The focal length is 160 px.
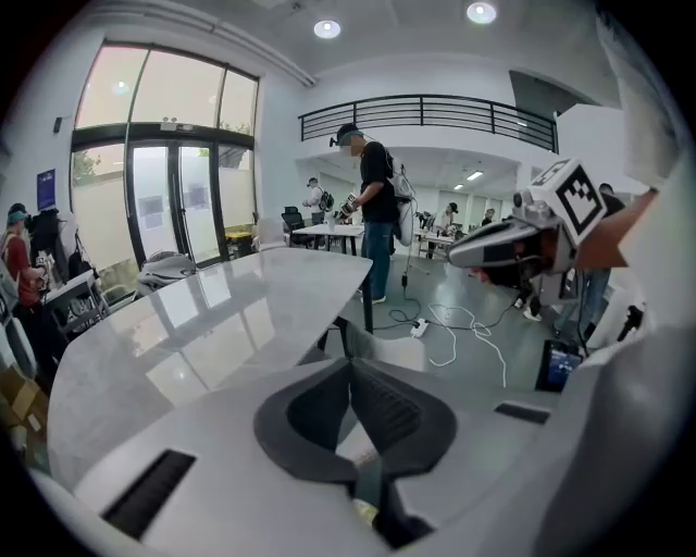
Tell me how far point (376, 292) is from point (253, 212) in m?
3.550

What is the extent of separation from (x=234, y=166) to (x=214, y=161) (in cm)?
49.0

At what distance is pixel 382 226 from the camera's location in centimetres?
143.0

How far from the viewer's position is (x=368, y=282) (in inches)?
29.73

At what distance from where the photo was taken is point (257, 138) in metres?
2.779

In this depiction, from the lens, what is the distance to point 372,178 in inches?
47.04

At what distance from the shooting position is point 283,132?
315.5cm

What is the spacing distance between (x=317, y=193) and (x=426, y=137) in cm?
269.9

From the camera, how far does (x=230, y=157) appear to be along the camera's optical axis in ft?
8.304

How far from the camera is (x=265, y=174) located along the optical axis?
3194 millimetres

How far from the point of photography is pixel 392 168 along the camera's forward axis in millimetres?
1240

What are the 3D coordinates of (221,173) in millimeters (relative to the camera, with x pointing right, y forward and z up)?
(-2545, 2497, 2141)

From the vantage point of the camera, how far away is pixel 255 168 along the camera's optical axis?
3.080 metres

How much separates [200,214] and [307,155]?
2.990m

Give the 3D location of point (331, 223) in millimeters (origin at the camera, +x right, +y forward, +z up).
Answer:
(-154, 1537, 538)

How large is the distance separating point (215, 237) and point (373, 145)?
10.902 ft

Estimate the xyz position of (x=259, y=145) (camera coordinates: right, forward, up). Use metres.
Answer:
(-1.969, 2.819, 3.012)
